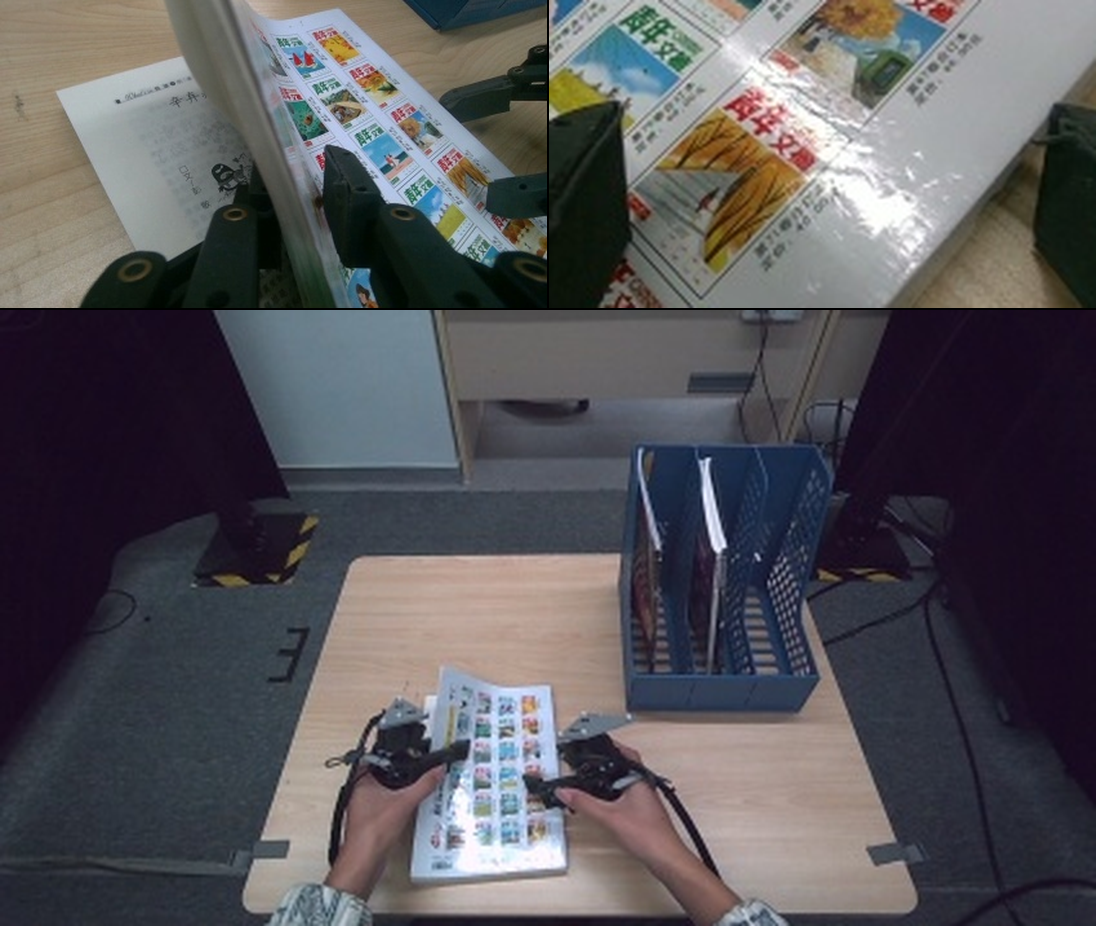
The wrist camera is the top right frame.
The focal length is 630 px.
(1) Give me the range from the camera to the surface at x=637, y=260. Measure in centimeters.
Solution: Estimated at 9.1 centimeters.
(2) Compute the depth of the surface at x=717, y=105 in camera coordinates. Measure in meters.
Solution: Estimated at 0.101 meters.
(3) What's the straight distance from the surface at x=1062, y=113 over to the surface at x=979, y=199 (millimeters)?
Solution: The distance is about 16 millimeters.
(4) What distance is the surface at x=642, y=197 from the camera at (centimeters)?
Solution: Its depth is about 9.5 centimeters.
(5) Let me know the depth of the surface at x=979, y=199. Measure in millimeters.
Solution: 89 millimeters or so.
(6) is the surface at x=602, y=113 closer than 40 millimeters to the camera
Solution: no
